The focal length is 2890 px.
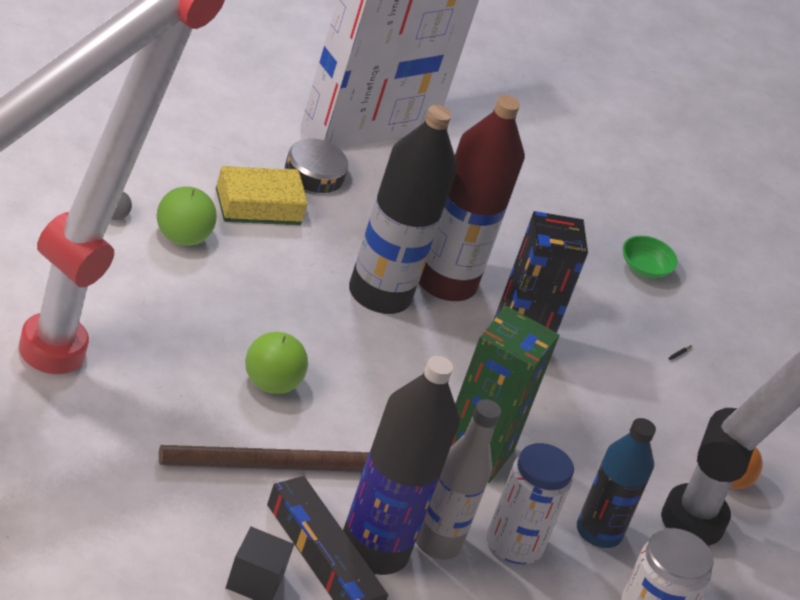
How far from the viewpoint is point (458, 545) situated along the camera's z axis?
3508 mm

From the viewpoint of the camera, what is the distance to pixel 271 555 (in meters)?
3.37

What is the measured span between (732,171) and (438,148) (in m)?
0.73

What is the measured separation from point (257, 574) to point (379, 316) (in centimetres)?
56.2

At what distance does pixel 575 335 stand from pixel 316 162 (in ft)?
1.41

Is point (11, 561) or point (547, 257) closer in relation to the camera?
point (11, 561)

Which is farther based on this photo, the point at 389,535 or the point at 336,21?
the point at 336,21

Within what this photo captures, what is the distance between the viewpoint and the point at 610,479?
3.53 m

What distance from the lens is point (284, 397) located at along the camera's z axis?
143.97 inches

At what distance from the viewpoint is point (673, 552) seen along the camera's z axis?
3.47 m

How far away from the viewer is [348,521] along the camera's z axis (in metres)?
3.46

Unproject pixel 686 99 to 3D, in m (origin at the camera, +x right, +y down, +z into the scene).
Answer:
(0.432, -0.302, 4.359)

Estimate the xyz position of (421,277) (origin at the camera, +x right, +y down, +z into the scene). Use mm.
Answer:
(29, -30, 3878)

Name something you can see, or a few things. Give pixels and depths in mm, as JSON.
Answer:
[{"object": "can", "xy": [318, 165], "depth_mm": 3963}, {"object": "bottle", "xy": [475, 204], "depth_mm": 3765}]

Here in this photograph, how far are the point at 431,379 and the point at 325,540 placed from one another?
268mm

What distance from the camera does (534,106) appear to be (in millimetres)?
4249

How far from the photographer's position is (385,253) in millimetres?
3758
